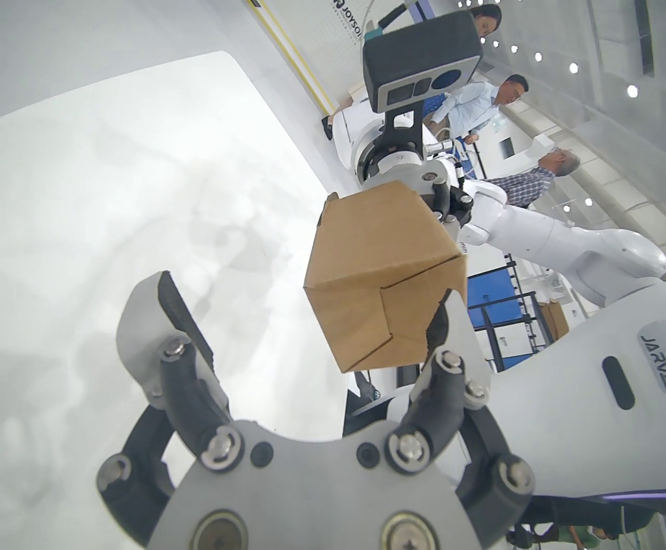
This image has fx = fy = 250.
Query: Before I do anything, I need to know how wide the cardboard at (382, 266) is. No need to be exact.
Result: about 79 mm
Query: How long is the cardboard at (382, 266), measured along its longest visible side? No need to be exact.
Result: about 131 mm
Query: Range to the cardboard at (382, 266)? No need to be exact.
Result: about 123 mm
